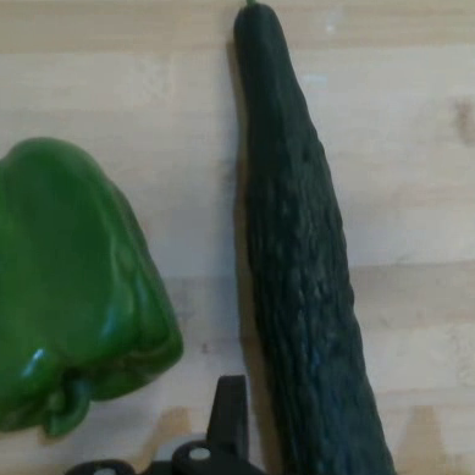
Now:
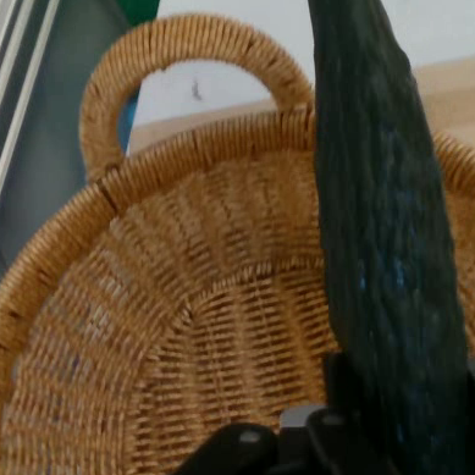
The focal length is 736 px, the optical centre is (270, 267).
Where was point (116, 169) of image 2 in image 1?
out of view
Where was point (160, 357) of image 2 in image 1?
out of view
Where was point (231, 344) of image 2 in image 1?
out of view
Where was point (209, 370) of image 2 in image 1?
out of view
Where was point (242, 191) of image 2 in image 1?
out of view
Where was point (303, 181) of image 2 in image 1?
out of view
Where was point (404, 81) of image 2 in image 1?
moved
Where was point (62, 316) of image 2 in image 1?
out of view
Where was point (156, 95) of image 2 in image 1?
out of view
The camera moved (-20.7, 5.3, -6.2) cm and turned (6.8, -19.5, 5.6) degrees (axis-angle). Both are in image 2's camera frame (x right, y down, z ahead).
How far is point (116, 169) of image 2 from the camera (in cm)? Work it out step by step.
In image 1: out of view, so can't triangulate
Depth by eye ≈ 35.8 cm
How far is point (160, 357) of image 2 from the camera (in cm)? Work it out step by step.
In image 1: out of view, so can't triangulate
Depth by eye ≈ 37.8 cm
